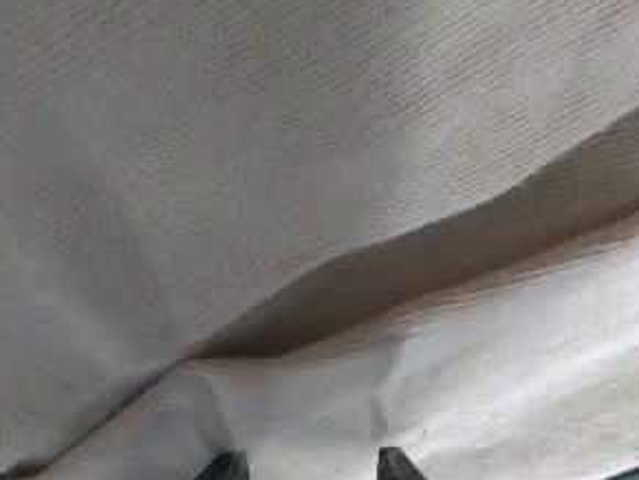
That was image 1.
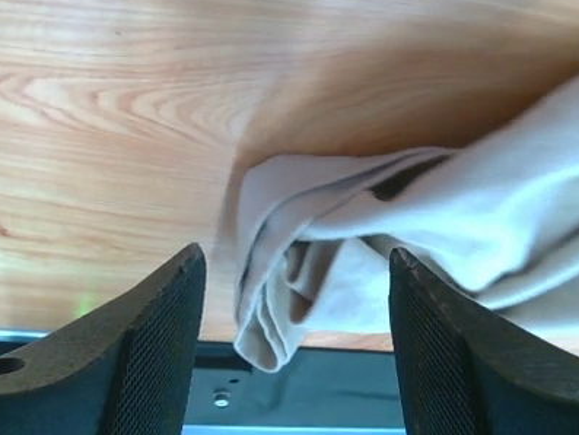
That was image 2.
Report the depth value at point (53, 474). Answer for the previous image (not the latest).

12.0 centimetres

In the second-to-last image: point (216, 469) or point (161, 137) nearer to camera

point (161, 137)

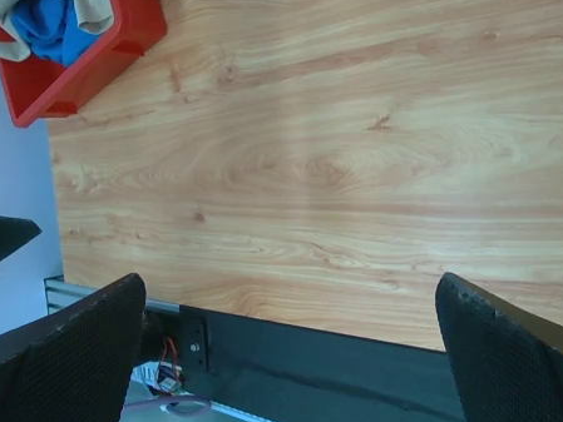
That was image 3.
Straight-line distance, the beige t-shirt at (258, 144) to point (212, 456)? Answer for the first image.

7.1 centimetres

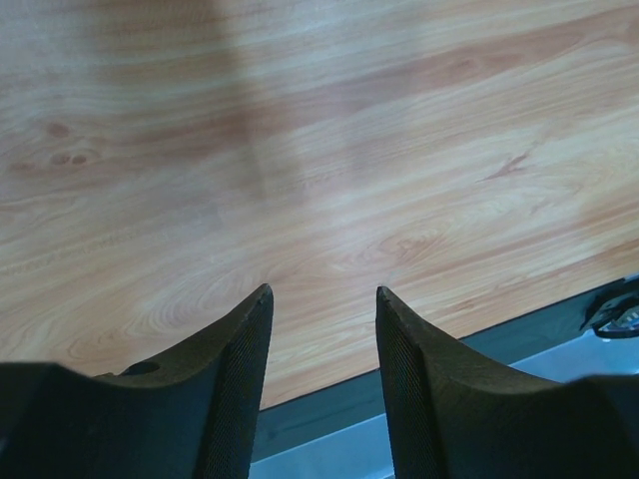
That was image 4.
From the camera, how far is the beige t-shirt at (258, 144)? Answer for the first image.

7.5 centimetres

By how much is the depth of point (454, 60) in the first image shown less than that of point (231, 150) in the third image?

47.9 centimetres

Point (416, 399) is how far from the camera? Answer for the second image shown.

11.6 centimetres

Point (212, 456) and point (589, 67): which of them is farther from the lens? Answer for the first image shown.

point (212, 456)

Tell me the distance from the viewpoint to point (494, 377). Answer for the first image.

12.8 centimetres

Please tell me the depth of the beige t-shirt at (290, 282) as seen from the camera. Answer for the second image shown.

23.0 centimetres

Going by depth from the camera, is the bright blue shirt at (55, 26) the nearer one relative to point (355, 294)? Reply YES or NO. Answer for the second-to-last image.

NO

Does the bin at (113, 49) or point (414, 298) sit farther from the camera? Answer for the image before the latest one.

the bin at (113, 49)

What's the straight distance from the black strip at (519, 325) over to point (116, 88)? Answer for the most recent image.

38.2 centimetres

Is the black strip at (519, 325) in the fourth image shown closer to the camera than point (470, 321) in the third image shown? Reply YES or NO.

NO

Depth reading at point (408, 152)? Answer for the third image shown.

42.1 centimetres

